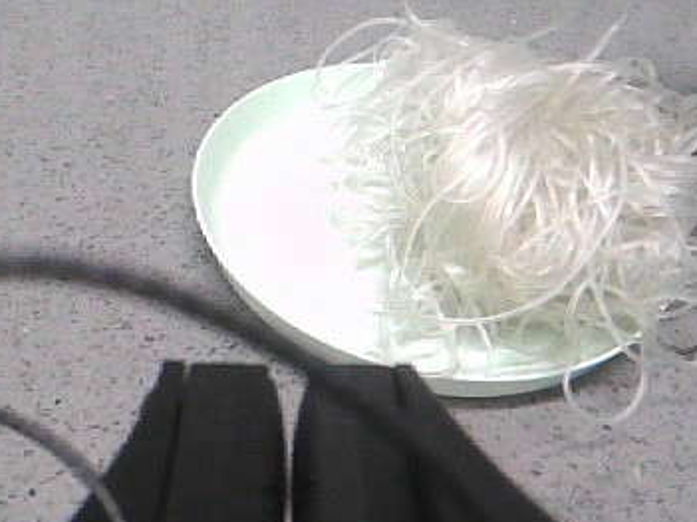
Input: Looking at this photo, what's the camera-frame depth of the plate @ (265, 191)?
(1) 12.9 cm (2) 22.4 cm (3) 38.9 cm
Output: (3) 38.9 cm
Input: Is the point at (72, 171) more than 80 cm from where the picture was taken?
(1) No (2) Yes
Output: (1) No
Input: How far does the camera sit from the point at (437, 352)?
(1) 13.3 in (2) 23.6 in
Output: (1) 13.3 in
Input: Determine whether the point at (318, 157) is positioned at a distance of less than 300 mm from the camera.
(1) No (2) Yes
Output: (1) No
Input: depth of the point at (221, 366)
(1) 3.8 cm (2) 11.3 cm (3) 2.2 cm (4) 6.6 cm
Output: (2) 11.3 cm
